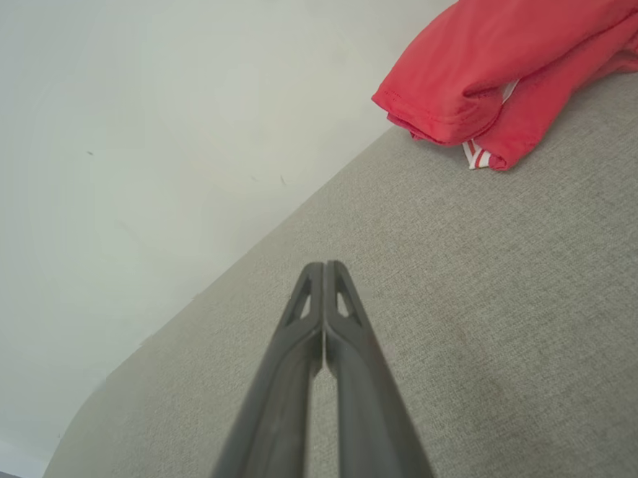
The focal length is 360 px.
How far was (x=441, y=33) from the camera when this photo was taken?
29.0cm

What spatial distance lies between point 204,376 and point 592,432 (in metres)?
0.29

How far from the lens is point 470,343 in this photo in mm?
169

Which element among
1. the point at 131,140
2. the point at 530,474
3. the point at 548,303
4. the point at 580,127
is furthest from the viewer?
the point at 131,140

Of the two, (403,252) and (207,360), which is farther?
(207,360)

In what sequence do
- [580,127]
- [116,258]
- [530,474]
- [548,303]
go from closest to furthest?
[530,474] → [548,303] → [580,127] → [116,258]

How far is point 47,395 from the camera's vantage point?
860mm

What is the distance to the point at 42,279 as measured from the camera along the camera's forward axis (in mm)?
708

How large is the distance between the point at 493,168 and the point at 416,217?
0.196 ft

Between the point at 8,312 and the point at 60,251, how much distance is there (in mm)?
215

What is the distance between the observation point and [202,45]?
52.8 centimetres

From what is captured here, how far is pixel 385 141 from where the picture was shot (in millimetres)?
403

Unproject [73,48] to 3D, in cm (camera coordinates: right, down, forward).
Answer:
(-34.7, -26.9, 52.4)

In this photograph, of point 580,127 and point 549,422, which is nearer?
point 549,422

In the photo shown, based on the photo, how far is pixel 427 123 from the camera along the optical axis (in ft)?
0.91

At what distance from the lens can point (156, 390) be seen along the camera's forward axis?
1.237 ft

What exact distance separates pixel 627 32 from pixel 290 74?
0.43 meters

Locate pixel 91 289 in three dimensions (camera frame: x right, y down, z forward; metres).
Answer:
(-0.455, 0.101, 0.721)

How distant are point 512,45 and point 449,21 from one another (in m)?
0.09

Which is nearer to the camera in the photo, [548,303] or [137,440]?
[548,303]

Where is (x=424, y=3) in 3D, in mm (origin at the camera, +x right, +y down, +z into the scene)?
(149, -332, 508)

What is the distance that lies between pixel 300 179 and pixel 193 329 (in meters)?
0.32

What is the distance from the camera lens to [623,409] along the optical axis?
0.11 meters
